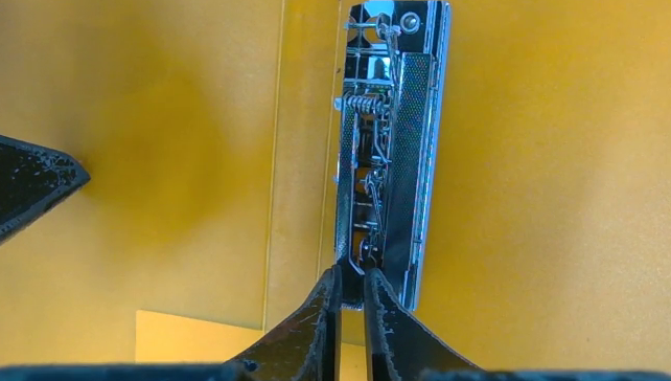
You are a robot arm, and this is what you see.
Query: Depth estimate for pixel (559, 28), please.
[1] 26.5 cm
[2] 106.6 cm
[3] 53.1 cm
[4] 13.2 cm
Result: [4]
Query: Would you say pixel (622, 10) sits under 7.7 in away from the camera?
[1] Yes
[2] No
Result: [1]
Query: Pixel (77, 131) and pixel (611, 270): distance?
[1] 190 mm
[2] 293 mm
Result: [1]
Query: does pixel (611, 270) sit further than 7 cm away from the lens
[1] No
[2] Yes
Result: [2]
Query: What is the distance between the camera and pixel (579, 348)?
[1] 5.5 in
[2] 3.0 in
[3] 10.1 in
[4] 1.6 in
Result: [1]
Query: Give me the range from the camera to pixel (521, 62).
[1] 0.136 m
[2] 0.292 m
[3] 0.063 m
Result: [1]
